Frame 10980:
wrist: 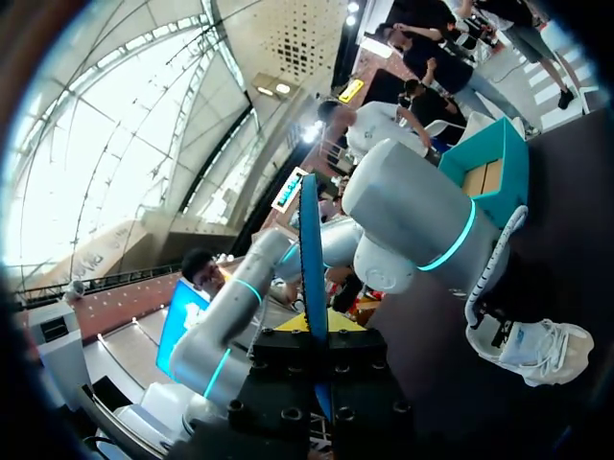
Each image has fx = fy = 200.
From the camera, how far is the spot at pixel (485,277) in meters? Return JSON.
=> {"result_m": 0.14}
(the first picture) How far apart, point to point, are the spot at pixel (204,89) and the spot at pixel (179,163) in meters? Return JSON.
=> {"result_m": 1.94}
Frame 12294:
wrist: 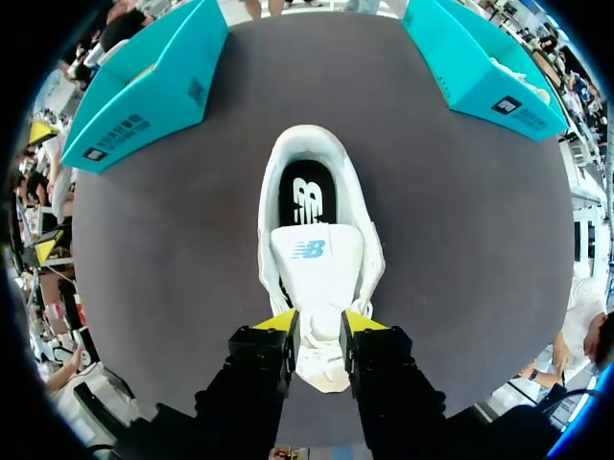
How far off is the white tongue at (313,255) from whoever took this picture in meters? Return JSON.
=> {"result_m": 0.15}
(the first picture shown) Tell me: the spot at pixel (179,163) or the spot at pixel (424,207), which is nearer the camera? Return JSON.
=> {"result": "spot at pixel (424,207)"}
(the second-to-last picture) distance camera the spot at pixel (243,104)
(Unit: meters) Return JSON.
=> {"result_m": 4.79}
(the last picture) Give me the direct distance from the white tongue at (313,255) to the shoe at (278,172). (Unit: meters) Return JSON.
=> {"result_m": 0.07}
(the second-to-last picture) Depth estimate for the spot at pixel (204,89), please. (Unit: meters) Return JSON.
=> {"result_m": 3.21}
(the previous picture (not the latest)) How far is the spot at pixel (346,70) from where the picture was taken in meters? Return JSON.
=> {"result_m": 4.98}
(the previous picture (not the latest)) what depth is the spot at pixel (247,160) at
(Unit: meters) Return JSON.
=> {"result_m": 6.09}
